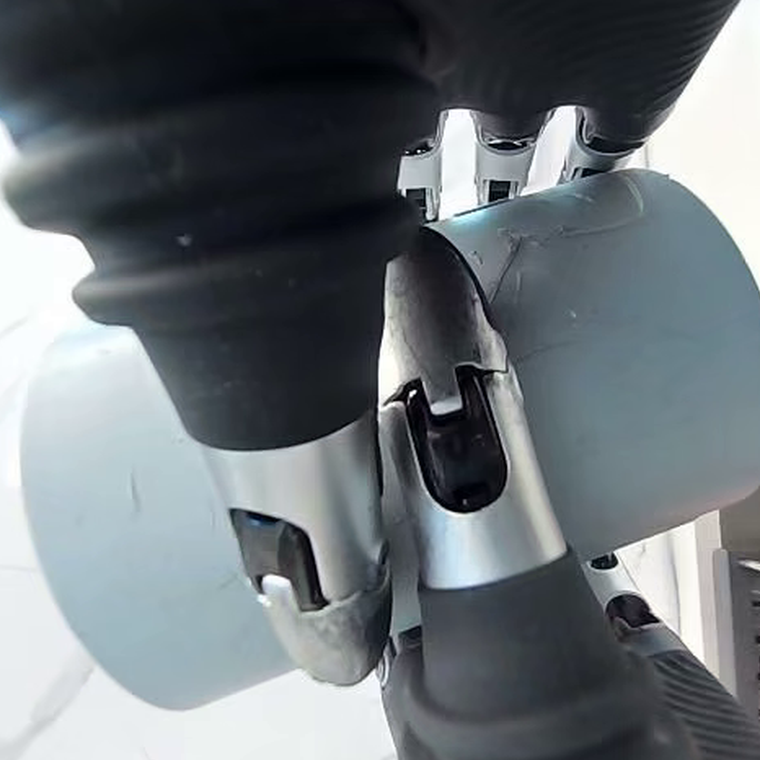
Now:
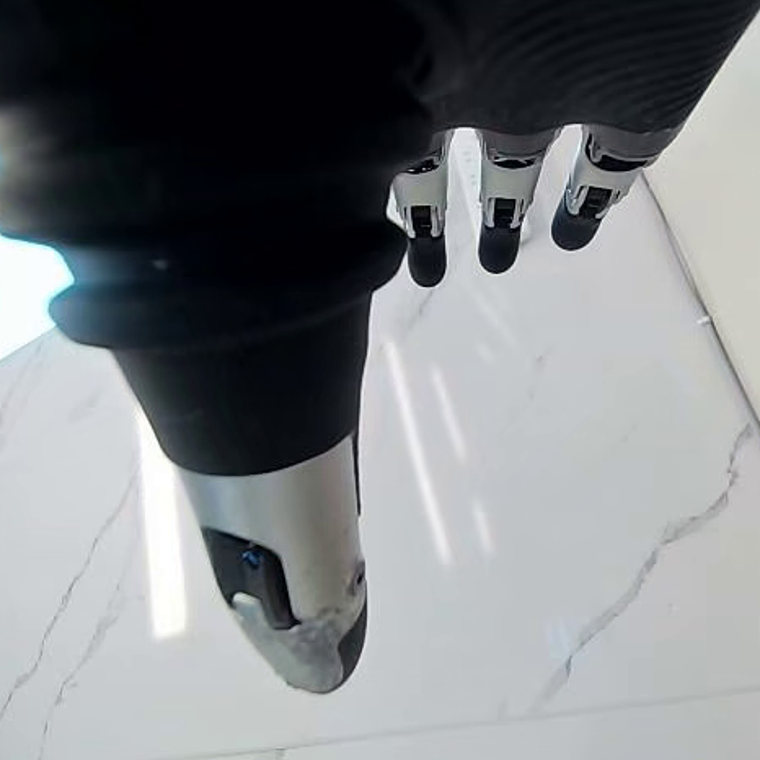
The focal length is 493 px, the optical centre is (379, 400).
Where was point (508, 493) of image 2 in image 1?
hidden
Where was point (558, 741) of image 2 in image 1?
hidden
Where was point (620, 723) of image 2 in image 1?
hidden
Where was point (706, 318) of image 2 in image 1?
hidden
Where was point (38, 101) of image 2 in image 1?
on the gripper
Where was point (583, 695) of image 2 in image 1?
hidden
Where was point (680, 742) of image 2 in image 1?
hidden
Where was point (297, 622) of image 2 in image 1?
on the gripper
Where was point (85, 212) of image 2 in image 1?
on the gripper
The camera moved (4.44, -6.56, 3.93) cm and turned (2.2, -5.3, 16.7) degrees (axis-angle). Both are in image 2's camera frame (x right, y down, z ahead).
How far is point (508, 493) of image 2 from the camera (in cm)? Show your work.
Match in image 1: hidden, so can't triangulate
Depth by eye ≈ 57.0 cm
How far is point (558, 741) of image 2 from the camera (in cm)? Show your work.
Match in image 1: hidden, so can't triangulate
Depth by eye ≈ 49.4 cm
